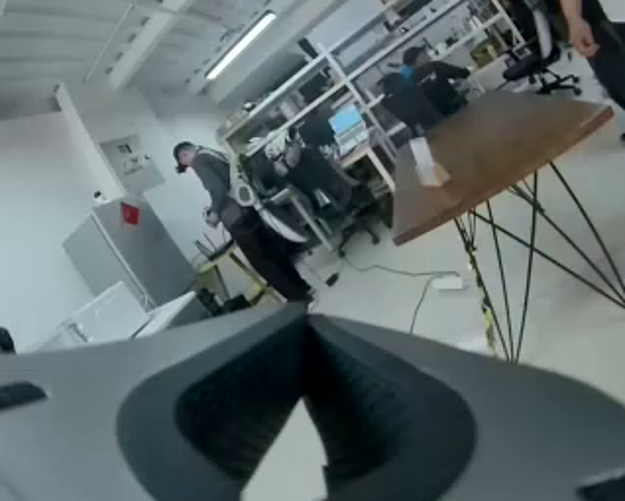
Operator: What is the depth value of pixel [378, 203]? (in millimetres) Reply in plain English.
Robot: Pixel [378, 203] sits 2530 millimetres from the camera.
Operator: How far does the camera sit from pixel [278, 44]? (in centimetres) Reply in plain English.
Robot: Pixel [278, 44] is at a depth of 338.2 centimetres.
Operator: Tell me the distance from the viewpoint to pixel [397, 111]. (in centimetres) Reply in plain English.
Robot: The camera is separated from pixel [397, 111] by 223.1 centimetres.
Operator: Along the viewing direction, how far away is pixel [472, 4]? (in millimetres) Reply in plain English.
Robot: Looking through the camera, pixel [472, 4] is about 2520 millimetres away.
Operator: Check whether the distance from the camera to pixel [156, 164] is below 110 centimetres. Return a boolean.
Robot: False
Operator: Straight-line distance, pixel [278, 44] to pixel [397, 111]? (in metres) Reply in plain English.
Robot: Pixel [278, 44] and pixel [397, 111] sit about 2.370 metres from each other.
